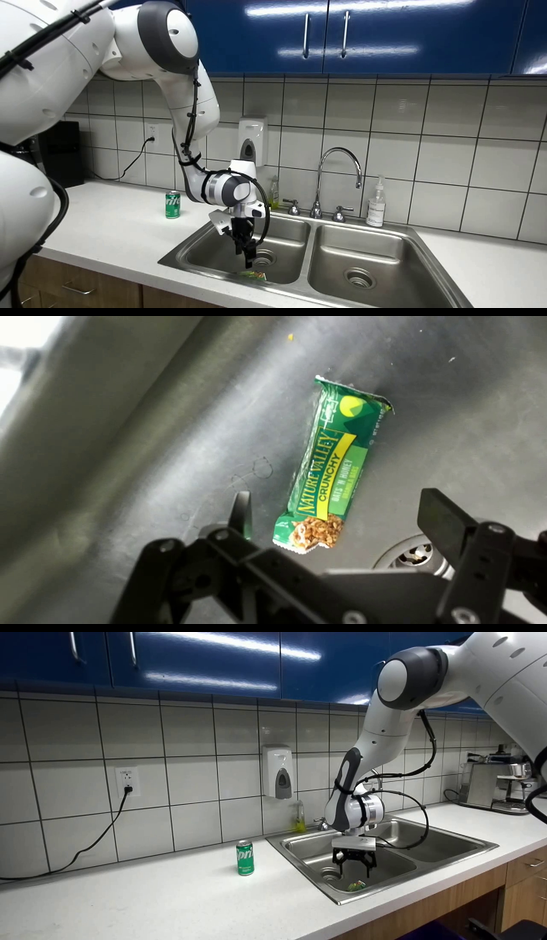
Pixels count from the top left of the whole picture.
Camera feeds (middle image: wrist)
I need to know if the round metal drain at pixel (413, 557) is closer than 7 in to the camera.
Answer: Nope.
Looking at this photo, what's the depth of the point at (108, 439)? (in inches) Tell me briefly.
Answer: Looks like 8.0 in.
At what distance from the camera does the point at (373, 384) appear? (in inches) Tell me briefly.
Answer: Somewhere near 8.2 in.
depth from camera for the point at (307, 378)
(in inches) Tell me briefly.
Answer: 8.2 in or so.
I'd like the distance from the camera to the point at (73, 391). (in inches) Tell me briefly.
Answer: Approximately 5.4 in.
How far into the scene is the point at (442, 402), counting from the camera? (in inches) Tell me briefly.
Answer: About 8.3 in from the camera.
How far from the camera would you say the point at (433, 473) is? (in inches) Tell me briefly.
Answer: About 9.0 in from the camera.
